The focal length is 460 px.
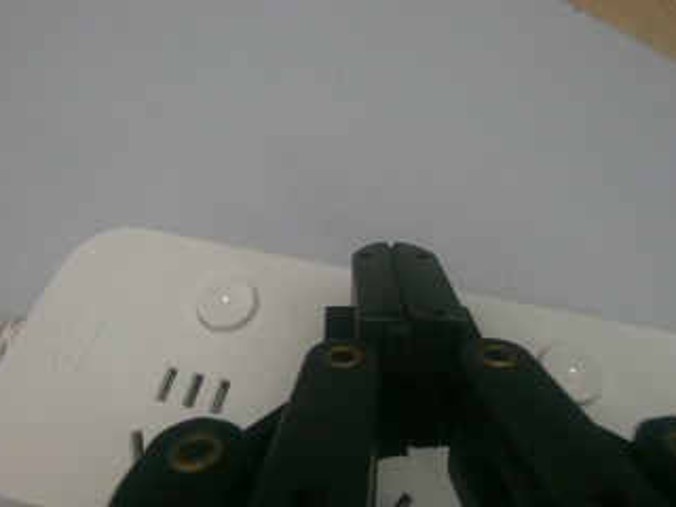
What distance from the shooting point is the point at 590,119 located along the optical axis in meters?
0.20

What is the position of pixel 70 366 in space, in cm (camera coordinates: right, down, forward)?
(-6.1, 2.6, 10.4)

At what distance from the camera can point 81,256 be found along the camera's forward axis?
0.12 meters

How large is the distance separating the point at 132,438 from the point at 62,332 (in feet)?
0.10

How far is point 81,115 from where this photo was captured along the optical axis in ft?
0.63

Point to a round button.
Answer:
(229, 303)

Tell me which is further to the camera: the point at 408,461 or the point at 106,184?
the point at 106,184

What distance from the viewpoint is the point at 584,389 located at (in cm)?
10.4

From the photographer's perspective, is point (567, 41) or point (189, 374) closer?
point (189, 374)

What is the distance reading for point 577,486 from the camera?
4.7cm

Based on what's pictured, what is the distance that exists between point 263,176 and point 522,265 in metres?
0.10

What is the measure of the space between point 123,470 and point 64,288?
0.157ft

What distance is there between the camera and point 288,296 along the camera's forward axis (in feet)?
0.38

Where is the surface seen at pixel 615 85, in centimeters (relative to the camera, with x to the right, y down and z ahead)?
(12.7, -7.7, 20.8)

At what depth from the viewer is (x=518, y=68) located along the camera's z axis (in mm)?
212

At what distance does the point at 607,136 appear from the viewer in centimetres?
19.1

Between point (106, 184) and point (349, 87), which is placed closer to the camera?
point (106, 184)

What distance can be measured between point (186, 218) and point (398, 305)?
10.9 cm
